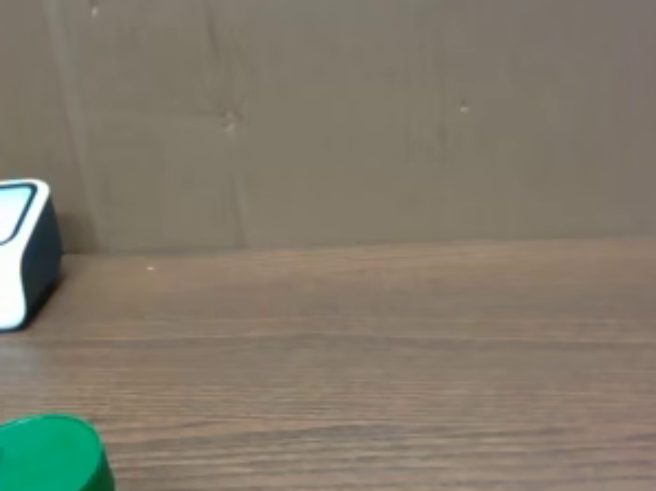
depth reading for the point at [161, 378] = 0.465 m
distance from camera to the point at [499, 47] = 0.566 m
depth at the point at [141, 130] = 0.627 m
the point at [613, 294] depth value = 0.525 m
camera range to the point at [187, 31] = 0.586 m
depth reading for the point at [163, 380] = 0.462 m
